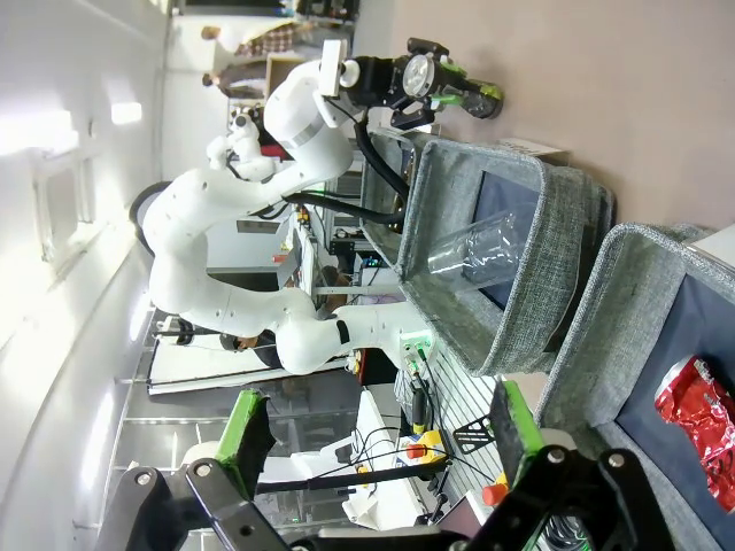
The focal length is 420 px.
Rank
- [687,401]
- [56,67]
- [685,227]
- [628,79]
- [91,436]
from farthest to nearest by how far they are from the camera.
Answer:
[91,436] → [56,67] → [628,79] → [685,227] → [687,401]

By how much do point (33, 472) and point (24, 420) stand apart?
1.225 ft

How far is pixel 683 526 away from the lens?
23.5 cm

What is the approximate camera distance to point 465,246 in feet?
2.012

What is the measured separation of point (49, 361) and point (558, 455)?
9.967 ft

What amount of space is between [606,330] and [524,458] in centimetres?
28.9

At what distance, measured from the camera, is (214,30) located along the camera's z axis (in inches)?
163.83

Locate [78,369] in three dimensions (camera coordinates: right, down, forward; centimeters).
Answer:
(-227.3, 67.5, 267.1)

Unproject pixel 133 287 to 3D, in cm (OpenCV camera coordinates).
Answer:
(-252.5, 4.8, 400.5)

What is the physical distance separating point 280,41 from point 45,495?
504.3 centimetres

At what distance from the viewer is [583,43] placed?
0.358m

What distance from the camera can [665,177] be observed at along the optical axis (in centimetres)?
29.1

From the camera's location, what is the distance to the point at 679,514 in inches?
9.60

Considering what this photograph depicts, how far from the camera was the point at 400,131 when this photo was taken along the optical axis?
0.718 meters

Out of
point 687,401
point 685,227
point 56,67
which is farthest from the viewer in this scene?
point 56,67

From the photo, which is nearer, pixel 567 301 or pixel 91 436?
pixel 567 301

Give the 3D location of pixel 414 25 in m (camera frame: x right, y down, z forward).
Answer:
(0.099, -0.558, 0.782)

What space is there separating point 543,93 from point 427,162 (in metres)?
0.198

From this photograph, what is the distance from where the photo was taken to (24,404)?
1.797 meters

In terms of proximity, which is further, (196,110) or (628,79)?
(196,110)

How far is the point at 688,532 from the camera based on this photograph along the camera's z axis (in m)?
0.229

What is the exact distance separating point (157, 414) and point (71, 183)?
2349 millimetres

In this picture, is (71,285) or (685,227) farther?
(71,285)
